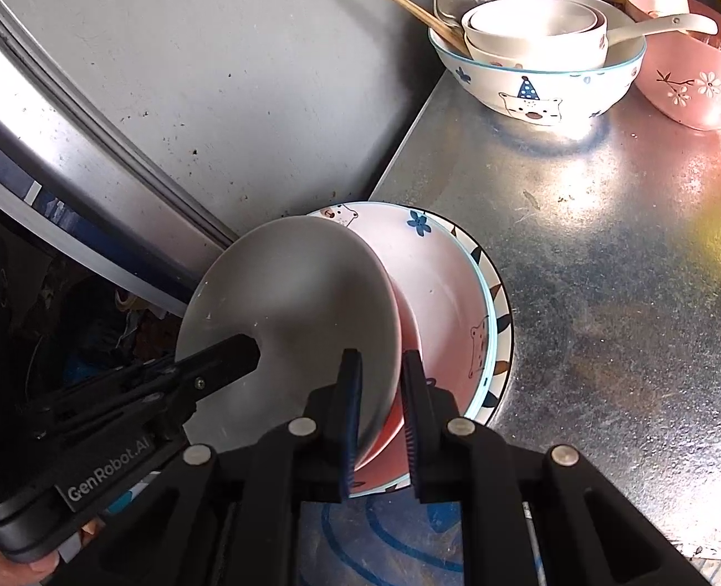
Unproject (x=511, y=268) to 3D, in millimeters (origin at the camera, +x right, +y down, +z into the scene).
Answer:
(105, -17, 221)

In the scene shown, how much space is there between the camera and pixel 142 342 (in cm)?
183.1

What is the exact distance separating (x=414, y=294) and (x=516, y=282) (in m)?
0.074

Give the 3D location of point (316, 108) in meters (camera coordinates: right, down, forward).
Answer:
(-0.043, -0.170, 0.281)

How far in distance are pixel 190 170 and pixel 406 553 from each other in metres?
0.304

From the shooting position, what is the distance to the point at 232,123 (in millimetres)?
223

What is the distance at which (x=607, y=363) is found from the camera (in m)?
0.169

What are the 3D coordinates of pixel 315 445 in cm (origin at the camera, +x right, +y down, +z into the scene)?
(-1.1, 3.6, 7.5)

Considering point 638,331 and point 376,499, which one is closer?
point 638,331

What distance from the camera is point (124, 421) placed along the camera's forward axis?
0.255ft

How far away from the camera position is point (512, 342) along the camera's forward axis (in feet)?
0.562

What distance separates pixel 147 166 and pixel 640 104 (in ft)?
1.452

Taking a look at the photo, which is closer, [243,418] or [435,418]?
[435,418]

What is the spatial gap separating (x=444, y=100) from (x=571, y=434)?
13.11 inches

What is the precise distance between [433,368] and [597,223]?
6.44 inches

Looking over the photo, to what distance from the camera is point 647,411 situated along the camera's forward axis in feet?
0.474

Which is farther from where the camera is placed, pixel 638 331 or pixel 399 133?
pixel 399 133

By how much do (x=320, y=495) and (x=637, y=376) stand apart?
202mm

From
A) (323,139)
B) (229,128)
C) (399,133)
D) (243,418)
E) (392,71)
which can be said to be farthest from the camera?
(399,133)

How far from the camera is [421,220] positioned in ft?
0.662

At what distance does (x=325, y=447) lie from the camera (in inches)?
2.96

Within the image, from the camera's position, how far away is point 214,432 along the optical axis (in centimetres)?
13.5

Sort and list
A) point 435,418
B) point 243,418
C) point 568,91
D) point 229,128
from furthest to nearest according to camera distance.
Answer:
point 229,128 → point 568,91 → point 243,418 → point 435,418
